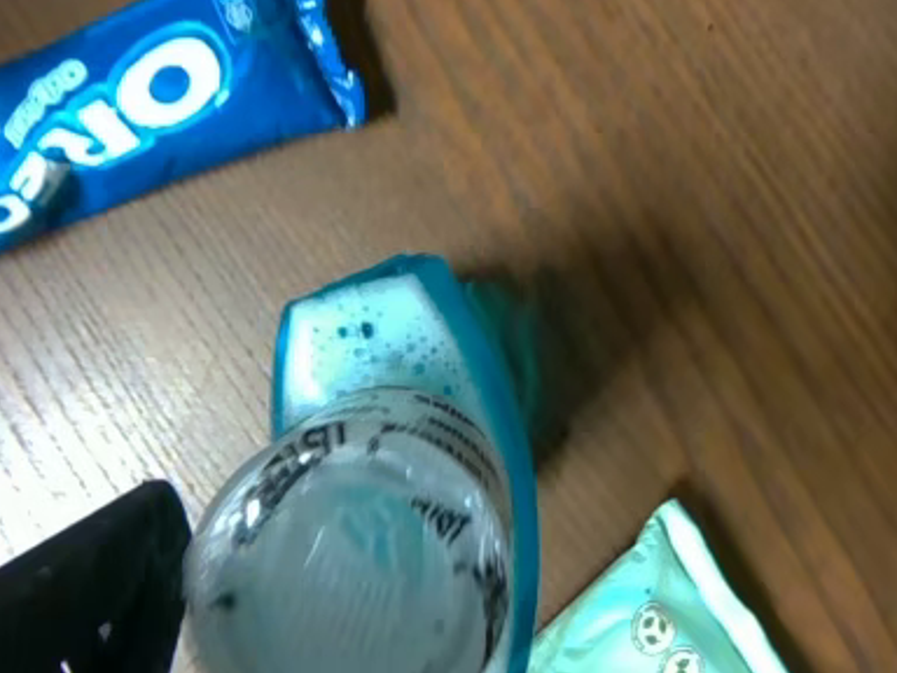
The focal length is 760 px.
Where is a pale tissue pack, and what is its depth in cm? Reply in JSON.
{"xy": [657, 620], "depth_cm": 21.9}
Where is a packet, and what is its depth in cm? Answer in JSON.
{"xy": [206, 75], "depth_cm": 21.6}
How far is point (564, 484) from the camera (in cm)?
24.4
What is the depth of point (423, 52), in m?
0.25
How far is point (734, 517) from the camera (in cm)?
24.8
